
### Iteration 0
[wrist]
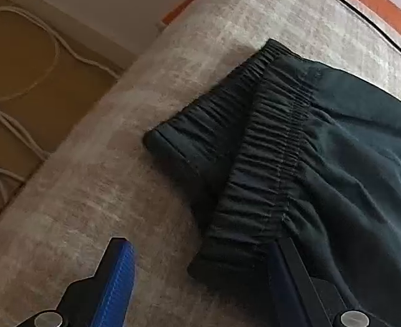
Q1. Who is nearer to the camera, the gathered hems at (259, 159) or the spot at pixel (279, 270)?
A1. spot at pixel (279, 270)

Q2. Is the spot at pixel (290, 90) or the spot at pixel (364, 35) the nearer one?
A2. spot at pixel (290, 90)


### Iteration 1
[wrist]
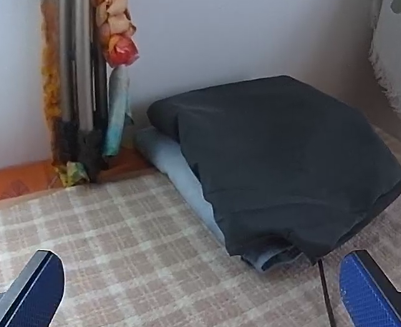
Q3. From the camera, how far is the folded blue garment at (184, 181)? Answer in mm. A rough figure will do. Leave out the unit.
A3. 403

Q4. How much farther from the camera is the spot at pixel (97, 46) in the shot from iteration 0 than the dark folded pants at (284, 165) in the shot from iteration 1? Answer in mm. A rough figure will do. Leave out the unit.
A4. 240

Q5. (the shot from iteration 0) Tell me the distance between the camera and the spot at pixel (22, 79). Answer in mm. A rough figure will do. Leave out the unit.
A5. 551

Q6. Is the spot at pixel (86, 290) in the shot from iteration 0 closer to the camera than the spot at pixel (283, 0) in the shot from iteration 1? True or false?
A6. True

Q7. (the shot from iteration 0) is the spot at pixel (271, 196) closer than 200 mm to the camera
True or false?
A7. True

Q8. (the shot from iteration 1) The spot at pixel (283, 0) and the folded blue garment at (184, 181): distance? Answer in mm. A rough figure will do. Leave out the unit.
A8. 330

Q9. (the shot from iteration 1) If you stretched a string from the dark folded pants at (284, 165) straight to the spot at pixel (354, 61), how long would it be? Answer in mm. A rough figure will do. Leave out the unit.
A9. 427

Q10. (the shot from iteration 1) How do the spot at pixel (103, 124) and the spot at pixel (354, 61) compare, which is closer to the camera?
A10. spot at pixel (103, 124)

